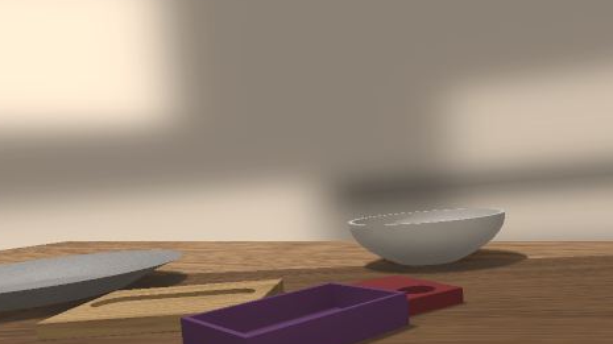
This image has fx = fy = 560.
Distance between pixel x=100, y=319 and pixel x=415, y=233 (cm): 25.3 cm
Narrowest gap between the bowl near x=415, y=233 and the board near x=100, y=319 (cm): 9.6 cm
